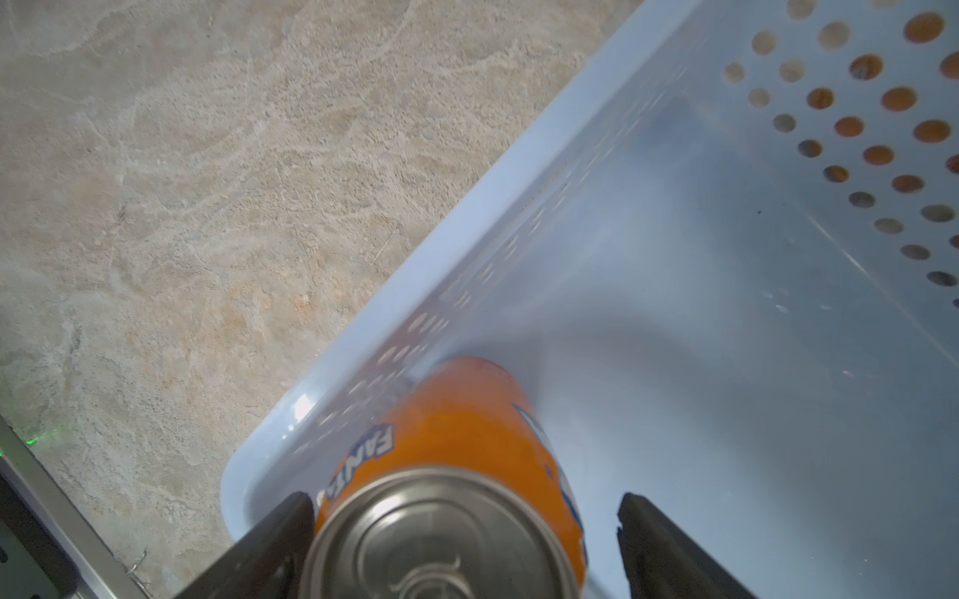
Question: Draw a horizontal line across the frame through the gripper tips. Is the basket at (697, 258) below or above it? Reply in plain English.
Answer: In the frame, the basket at (697, 258) is above the gripper tips.

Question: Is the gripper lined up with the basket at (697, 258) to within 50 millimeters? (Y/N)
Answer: N

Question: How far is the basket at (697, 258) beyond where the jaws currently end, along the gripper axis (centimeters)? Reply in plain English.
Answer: To be level with the basket at (697, 258), the gripper must still advance 10.0 centimeters.

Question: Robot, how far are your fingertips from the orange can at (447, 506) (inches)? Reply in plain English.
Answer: Straight-line range from the fingertips to the orange can at (447, 506): 1.4 inches.

